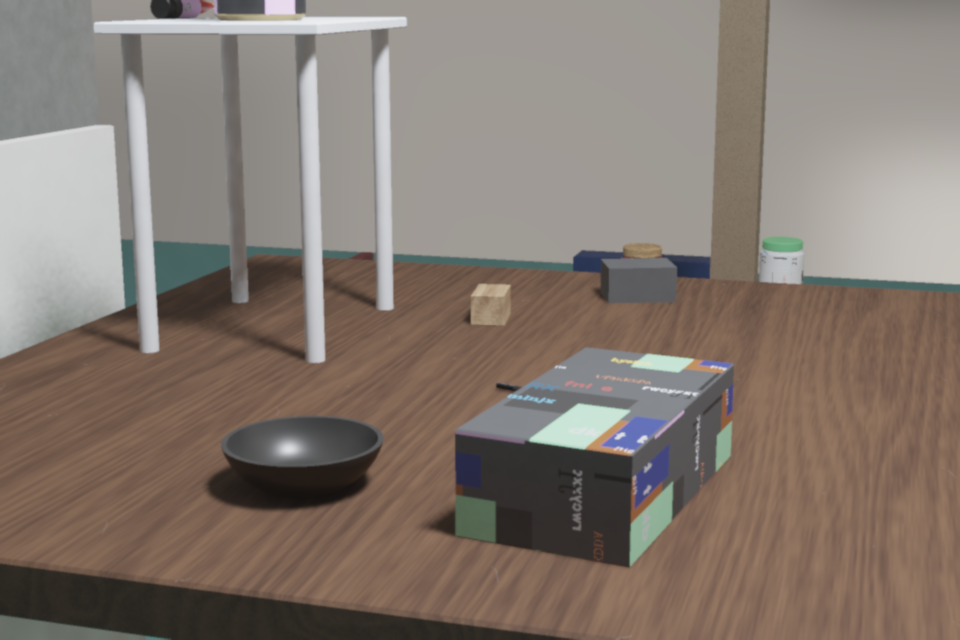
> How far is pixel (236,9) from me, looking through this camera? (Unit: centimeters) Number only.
97.7
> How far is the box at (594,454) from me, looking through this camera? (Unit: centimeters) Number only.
63.6
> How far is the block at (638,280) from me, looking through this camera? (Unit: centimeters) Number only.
118.4
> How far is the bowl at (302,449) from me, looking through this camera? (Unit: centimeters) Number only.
77.7
